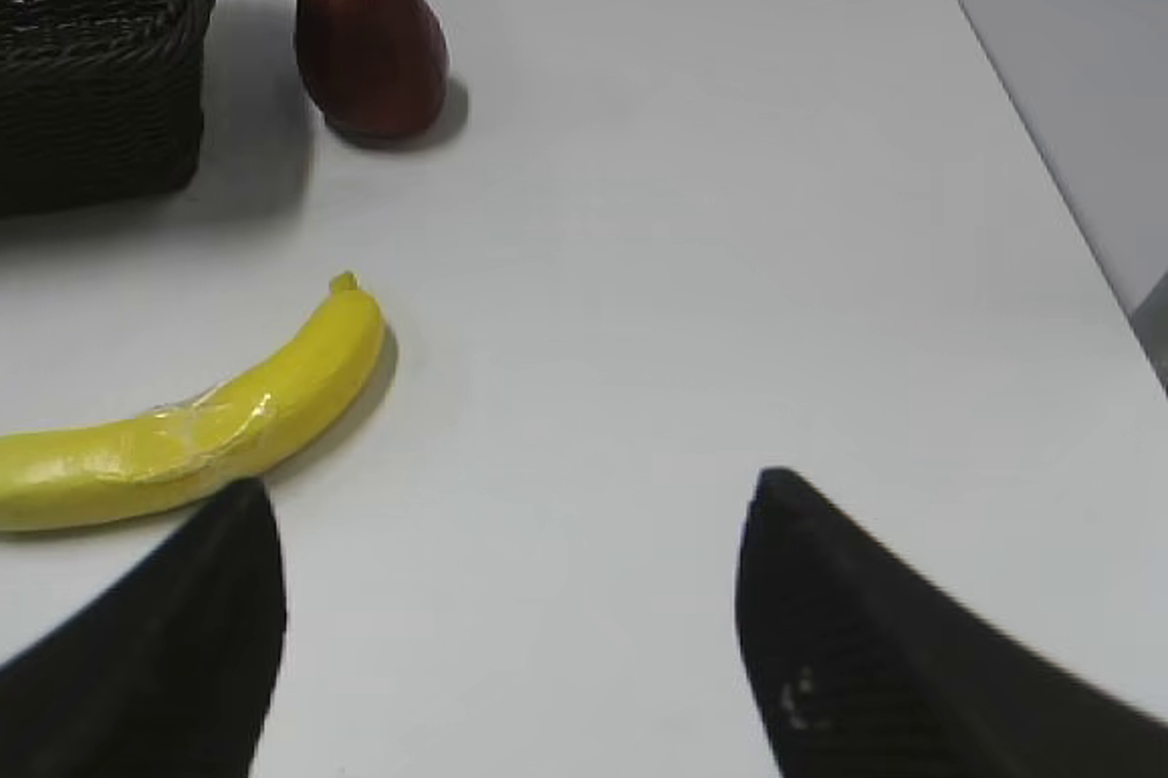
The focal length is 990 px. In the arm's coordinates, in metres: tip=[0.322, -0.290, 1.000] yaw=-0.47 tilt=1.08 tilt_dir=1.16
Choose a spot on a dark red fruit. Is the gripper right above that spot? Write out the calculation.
Dark red fruit: pixel (370, 45)
Going straight down, the gripper lands: below the image
Offset right in the image ≈ -0.084 m
Offset up in the image ≈ 0.357 m
Image right, in the arm's axes = (cos(yaw), sin(yaw)) = (cos(-0.47), sin(-0.47)) = (0.892, -0.453)
Image up, in the arm's axes = (-sin(yaw), cos(yaw)) = (0.453, 0.892)
Move = offset right · image right + offset up · image up = -0.084 · (0.892, -0.453) + 0.357 · (0.453, 0.892) = (0.087, 0.356) m
Target = tip + move = (0.322, -0.290) + (0.087, 0.356) = (0.409, 0.066) m
Distance to move = √(0.087² + 0.356²) = 0.366 m
Lined up (within 0.02 m)? 0.366 ≥ 0.02, so no
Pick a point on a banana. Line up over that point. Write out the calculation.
Banana: pixel (158, 438)
Going straight down, the gripper lands: below the image
Offset right in the image ≈ -0.153 m
Offset up in the image ≈ 0.150 m
Image right, in the arm's axes = (cos(yaw), sin(yaw)) = (cos(-0.47), sin(-0.47)) = (0.892, -0.453)
Image up, in the arm's axes = (-sin(yaw), cos(yaw)) = (0.453, 0.892)
Move = offset right · image right + offset up · image up = -0.153 · (0.892, -0.453) + 0.150 · (0.453, 0.892) = (-0.069, 0.203) m
Target = tip + move = (0.322, -0.290) + (-0.069, 0.203) = (0.253, -0.087) m
Distance to move = √((-0.069)² + 0.203²) = 0.214 m
Lined up to begin with (within 0.02 m)? 0.214 ≥ 0.02, so no
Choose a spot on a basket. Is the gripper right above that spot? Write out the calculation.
Basket: pixel (61, 115)
Going straight down, the gripper lands: below the image
Offset right in the image ≈ -0.210 m
Offset up in the image ≈ 0.295 m
Image right, in the arm's axes = (cos(yaw), sin(yaw)) = (cos(-0.47), sin(-0.47)) = (0.892, -0.453)
Image up, in the arm's axes = (-sin(yaw), cos(yaw)) = (0.453, 0.892)
Move = offset right · image right + offset up · image up = -0.210 · (0.892, -0.453) + 0.295 · (0.453, 0.892) = (-0.054, 0.358) m
Target = tip + move = (0.322, -0.290) + (-0.054, 0.358) = (0.268, 0.068) m
Distance to move = √((-0.054)² + 0.358²) = 0.362 m
Lined up (within 0.02 m)? 0.362 ≥ 0.02, so no
